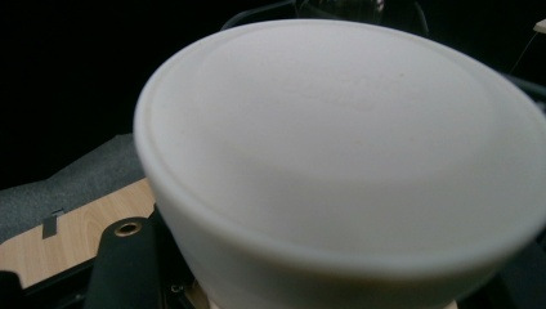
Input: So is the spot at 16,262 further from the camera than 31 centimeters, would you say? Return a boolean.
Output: true
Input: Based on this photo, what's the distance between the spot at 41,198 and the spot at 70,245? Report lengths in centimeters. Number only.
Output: 106.1
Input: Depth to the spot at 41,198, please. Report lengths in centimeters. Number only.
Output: 122.2
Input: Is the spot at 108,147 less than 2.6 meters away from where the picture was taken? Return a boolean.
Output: true
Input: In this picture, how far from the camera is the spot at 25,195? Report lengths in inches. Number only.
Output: 48.3
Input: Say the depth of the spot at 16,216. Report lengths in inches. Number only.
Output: 45.2
